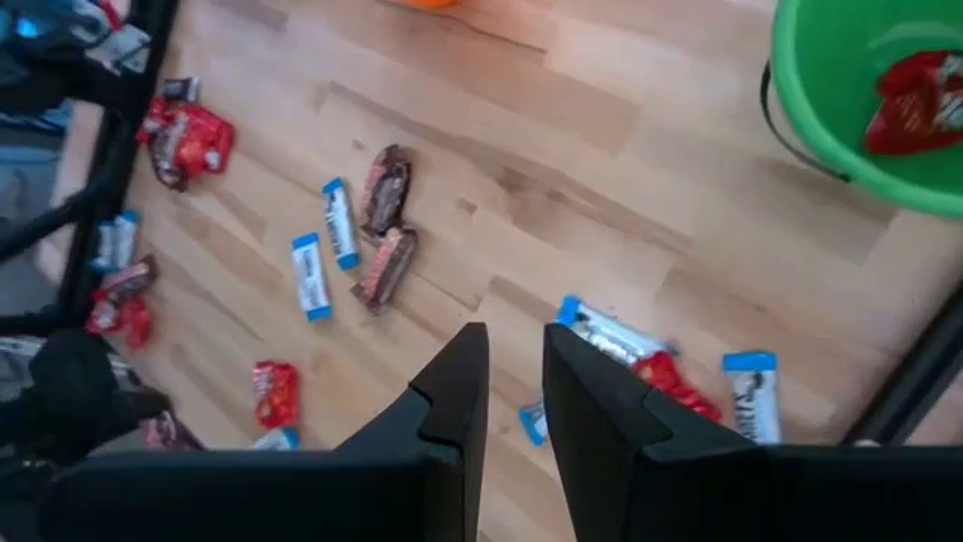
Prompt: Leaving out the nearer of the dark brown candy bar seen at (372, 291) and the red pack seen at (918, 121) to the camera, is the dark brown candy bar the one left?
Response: yes

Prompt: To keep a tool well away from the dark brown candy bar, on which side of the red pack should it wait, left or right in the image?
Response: right

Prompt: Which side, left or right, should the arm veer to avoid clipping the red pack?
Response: left

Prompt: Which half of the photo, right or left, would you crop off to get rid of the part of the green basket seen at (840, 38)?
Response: right

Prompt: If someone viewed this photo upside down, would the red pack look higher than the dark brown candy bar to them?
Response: no

